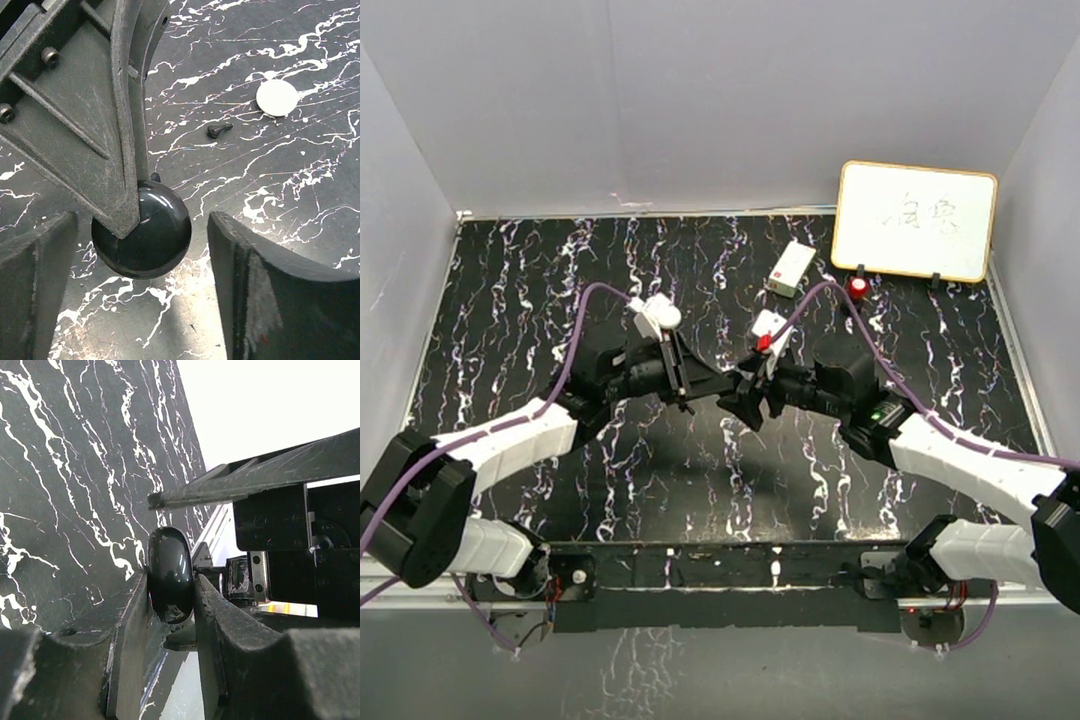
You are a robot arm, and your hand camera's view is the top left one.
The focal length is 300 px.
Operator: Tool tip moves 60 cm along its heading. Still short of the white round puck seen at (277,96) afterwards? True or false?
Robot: false
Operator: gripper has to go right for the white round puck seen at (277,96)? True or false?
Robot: true
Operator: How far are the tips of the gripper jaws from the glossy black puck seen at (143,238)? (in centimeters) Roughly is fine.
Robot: 2
